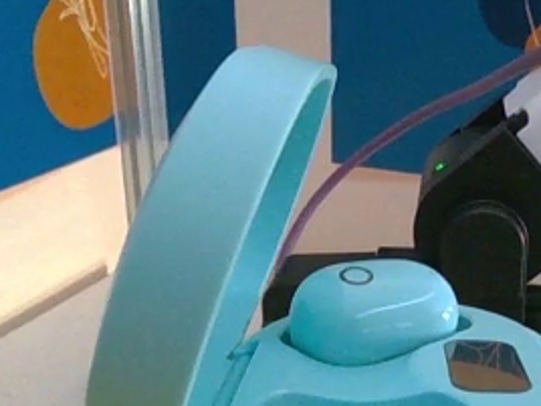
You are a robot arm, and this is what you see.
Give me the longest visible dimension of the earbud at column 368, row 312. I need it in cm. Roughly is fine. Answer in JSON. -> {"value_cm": 2}
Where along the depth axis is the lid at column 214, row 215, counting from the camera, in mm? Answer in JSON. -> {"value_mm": 74}
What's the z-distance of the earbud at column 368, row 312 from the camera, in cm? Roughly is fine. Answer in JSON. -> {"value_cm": 9}
